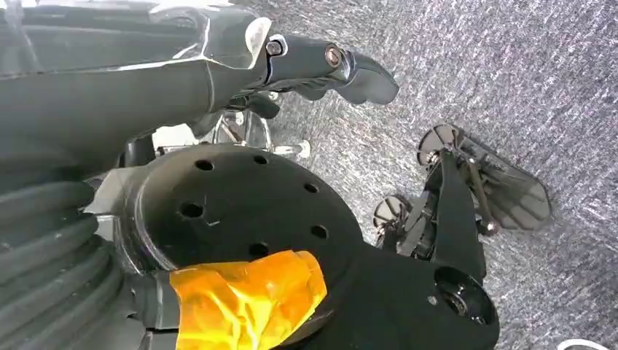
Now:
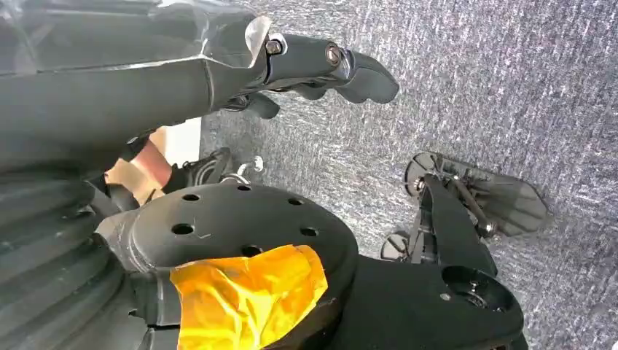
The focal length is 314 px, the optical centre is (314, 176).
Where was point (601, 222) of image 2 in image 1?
[598, 238]
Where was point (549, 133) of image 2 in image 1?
[584, 139]
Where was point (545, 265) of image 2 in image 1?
[528, 261]
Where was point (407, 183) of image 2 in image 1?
[420, 151]
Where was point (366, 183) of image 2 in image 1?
[379, 140]
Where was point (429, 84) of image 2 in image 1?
[476, 52]
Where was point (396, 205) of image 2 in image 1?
[403, 169]
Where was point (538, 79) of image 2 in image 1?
[597, 77]
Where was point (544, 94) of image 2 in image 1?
[596, 95]
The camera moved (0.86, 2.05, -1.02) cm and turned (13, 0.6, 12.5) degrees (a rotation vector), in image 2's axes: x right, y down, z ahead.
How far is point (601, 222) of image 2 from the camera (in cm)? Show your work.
Same point in image 1: (598, 238)
Lens distortion: small
With the camera's turn undone = (598, 238) rotated by (-13, -0.6, -12.5) degrees = (621, 247)
Parallax in y = 247 − 222 = 25 px
Pixels from centre = 247 − 176 = 71 px
Depth = (focal length × move down − pixels from centre × move ahead) ÷ parallax = (314 × 2.05 − 71 × (-1.02)) ÷ 25 = (643.7 − (-72.42)) ÷ 25 = 716.12 ÷ 25 = 28.6 cm
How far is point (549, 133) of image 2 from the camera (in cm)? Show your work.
Same point in image 1: (584, 139)
Lens distortion: small
With the camera's turn undone = (584, 139) rotated by (-13, -0.6, -12.5) degrees = (566, 154)
Parallax in y = 154 − 133 = 21 px
Pixels from centre = 154 − 176 = -22 px
Depth = (focal length × move down − pixels from centre × move ahead) ÷ parallax = (314 × 2.05 − (-22) × (-1.02)) ÷ 21 = (643.7 − 22.44) ÷ 21 = 621.26 ÷ 21 = 29.6 cm
